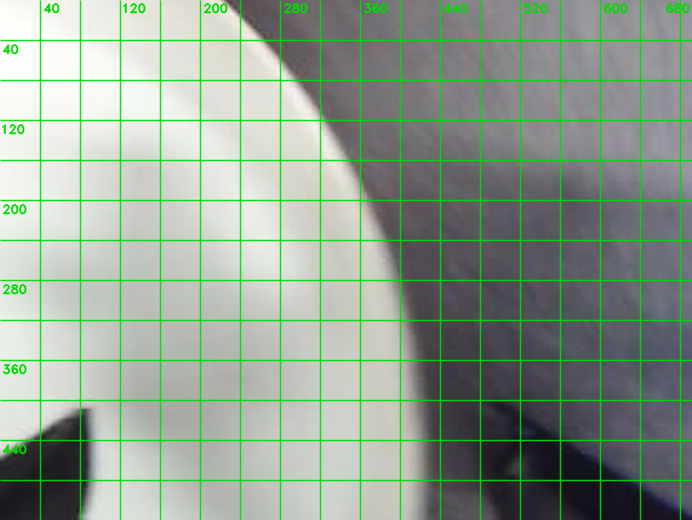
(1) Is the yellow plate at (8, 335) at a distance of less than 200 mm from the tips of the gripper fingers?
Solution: Yep
